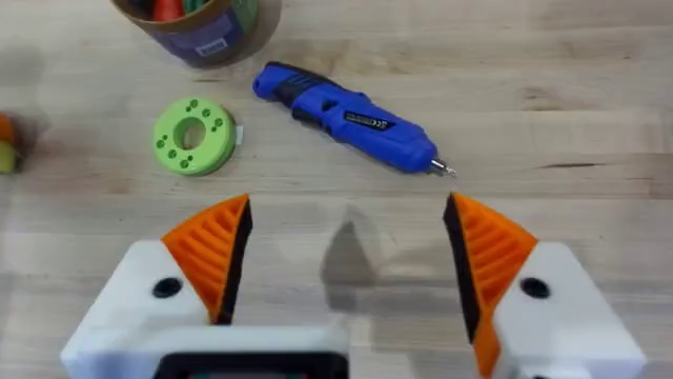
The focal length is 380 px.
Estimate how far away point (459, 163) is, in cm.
39.6
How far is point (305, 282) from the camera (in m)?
0.391
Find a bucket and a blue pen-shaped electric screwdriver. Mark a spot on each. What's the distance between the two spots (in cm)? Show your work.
Bucket: at (202, 37), depth ~ 38.9 cm
Blue pen-shaped electric screwdriver: at (338, 108), depth ~ 37.9 cm
Difference in the image plane ~ 15.6 cm
Depth difference = 38.9 - 37.9 = 1.0 cm
Straight-line distance = sqrt(difference in the image plane**2 + depth difference**2) = sqrt(15.6**2 + 1.0**2) = 15.6 cm
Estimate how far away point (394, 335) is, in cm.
37.1
